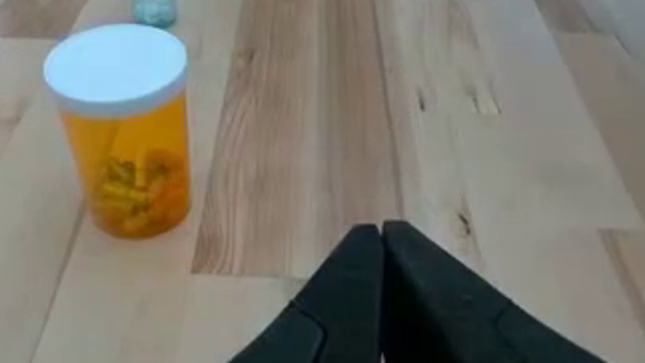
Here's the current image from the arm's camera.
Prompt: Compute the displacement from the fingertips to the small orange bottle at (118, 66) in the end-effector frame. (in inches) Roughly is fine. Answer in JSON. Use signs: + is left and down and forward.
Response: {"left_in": 3, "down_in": 0, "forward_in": 4}

